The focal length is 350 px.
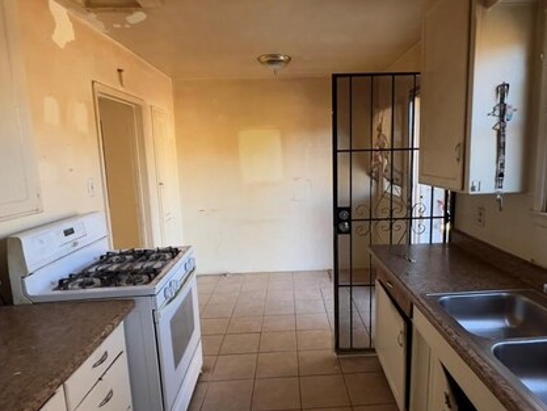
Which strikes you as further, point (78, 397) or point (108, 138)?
point (108, 138)

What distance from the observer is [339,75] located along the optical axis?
87.4 inches

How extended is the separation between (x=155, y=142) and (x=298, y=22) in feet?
6.28

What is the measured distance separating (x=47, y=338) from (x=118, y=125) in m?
2.49

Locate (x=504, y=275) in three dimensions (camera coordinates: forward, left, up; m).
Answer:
(1.65, -1.16, -0.35)

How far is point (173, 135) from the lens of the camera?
4.25 metres

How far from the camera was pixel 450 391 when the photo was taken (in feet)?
3.96

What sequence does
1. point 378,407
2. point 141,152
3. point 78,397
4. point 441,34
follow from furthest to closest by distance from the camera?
point 141,152 → point 378,407 → point 441,34 → point 78,397

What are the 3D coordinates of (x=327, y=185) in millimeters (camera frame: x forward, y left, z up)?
(4272, -685, 247)

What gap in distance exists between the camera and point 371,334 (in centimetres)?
278

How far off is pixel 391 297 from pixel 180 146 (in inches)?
128

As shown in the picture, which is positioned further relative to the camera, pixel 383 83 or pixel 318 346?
pixel 383 83

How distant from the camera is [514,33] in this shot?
1434 mm

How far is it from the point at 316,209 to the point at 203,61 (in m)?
2.12

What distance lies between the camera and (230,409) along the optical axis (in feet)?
7.06

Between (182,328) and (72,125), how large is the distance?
143cm

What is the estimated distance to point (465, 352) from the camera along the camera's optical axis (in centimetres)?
107

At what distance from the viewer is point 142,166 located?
340 cm

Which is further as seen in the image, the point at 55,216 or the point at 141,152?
the point at 141,152

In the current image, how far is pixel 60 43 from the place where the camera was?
2169mm

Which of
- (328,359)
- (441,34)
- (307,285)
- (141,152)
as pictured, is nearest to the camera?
(441,34)

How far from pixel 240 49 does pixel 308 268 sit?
273 cm

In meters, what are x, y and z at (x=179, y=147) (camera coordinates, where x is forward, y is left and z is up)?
(4.31, 1.13, 0.70)
